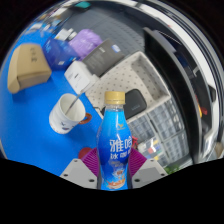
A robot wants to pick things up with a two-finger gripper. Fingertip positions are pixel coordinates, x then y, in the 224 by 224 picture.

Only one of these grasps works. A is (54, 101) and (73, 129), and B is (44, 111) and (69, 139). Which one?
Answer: A

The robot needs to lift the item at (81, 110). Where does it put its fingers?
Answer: [[54, 104], [76, 125]]

